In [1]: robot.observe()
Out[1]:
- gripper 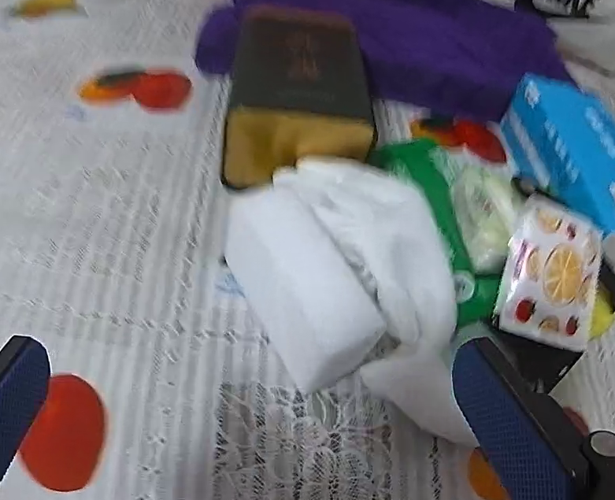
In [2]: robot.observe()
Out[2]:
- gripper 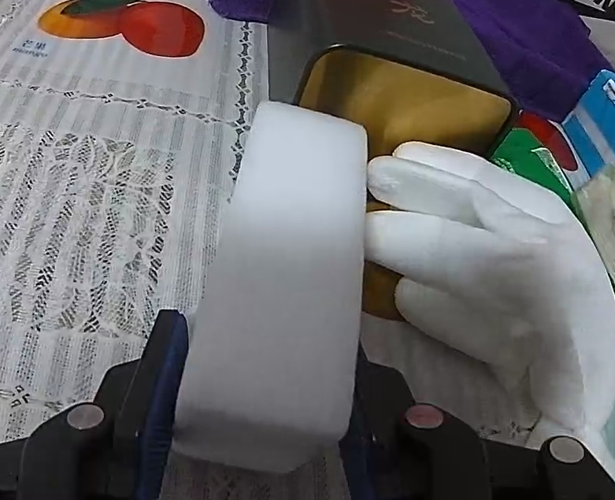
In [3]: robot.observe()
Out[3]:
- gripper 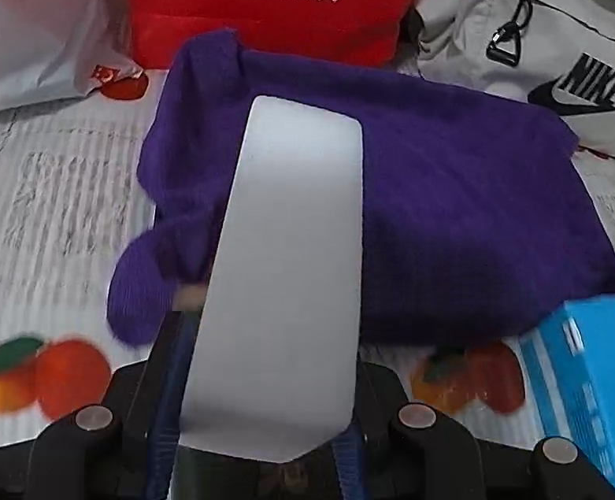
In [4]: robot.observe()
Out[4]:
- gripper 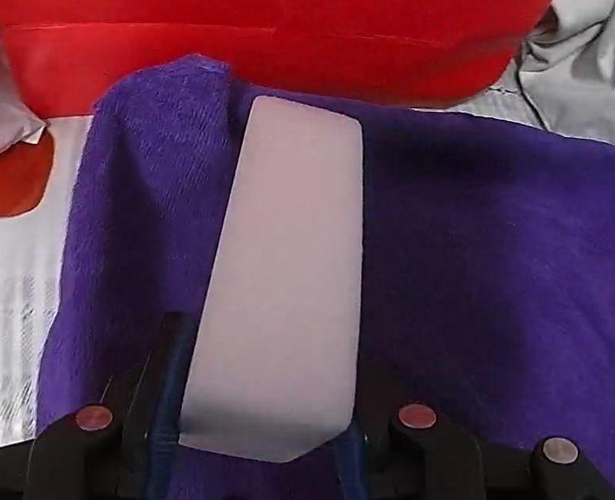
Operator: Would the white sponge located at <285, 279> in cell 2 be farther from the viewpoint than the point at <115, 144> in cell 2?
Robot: no
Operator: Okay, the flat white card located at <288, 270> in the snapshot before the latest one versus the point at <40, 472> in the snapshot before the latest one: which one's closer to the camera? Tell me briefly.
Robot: It's the point at <40, 472> in the snapshot before the latest one.
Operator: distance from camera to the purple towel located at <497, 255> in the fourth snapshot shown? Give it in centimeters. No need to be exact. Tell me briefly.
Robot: The purple towel located at <497, 255> in the fourth snapshot shown sits about 20 centimetres away.
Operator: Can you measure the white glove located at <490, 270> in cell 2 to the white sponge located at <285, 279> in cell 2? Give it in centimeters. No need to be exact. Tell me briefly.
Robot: Around 7 centimetres.
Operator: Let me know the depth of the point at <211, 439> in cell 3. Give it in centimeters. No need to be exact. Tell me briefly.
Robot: I'd say 9 centimetres.
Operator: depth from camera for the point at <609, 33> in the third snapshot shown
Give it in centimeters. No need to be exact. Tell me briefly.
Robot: 37 centimetres.
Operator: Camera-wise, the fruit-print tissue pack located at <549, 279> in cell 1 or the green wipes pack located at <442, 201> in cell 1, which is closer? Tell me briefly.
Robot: The fruit-print tissue pack, I think.
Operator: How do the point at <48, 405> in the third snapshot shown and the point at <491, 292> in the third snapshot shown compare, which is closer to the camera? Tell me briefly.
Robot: The point at <48, 405> in the third snapshot shown, by the look of it.
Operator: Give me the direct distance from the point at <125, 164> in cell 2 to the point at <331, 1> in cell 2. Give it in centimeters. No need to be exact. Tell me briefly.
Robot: Roughly 9 centimetres.
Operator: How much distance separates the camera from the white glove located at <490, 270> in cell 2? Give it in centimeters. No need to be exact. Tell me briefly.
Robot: Maybe 13 centimetres.
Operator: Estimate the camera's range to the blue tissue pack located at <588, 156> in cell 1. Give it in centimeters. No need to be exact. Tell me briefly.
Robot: Somewhere near 28 centimetres.
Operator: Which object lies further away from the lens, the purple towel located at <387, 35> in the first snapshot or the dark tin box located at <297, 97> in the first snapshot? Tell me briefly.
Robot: The more distant is the purple towel.
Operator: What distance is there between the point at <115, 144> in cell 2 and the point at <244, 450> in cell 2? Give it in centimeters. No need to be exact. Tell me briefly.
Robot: About 12 centimetres apart.
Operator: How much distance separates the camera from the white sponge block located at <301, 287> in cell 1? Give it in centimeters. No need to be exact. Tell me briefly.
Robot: Close to 18 centimetres.
